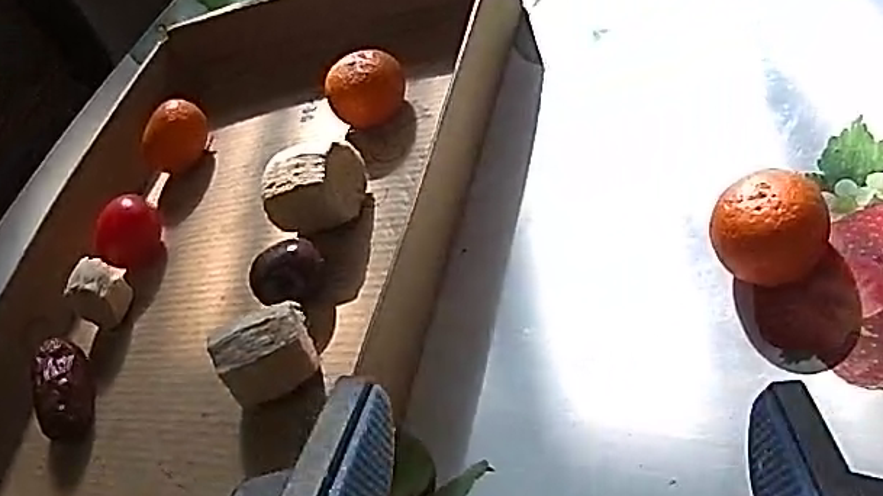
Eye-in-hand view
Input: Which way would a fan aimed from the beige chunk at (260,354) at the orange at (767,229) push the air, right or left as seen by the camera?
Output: right
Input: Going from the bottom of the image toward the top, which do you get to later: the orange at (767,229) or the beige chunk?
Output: the orange
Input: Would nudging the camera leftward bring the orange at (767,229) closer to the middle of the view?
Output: no
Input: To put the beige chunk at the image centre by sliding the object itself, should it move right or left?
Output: right
